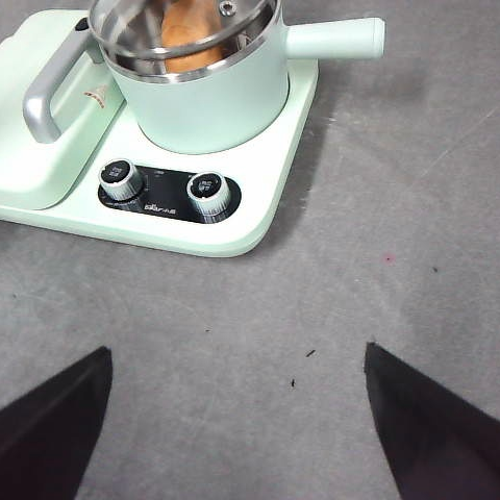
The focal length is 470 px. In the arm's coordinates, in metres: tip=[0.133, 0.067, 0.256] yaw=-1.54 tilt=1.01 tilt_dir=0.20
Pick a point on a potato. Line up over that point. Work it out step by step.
Potato: at (192, 29)
Going straight down, the gripper lands at: (327, 498)
Offset right in the image ≈ -0.062 m
Offset up in the image ≈ 0.320 m
Image right, in the arm's axes = (cos(yaw), sin(yaw)) = (cos(-1.54), sin(-1.54)) = (0.031, -1.000)
Image up, in the arm's axes = (-sin(yaw), cos(yaw)) = (1.000, 0.031)
Move = offset right × image right + offset up × image up = -0.062 × (0.031, -1.000) + 0.320 × (1.000, 0.031) = (0.318, 0.072) m
New position = tip + move = (0.133, 0.067) + (0.318, 0.072) = (0.451, 0.139) m
Distance to move = √(0.318² + 0.072²) = 0.326 m
Lined up already (within 0.02 m)? 0.326 ≥ 0.02, so no
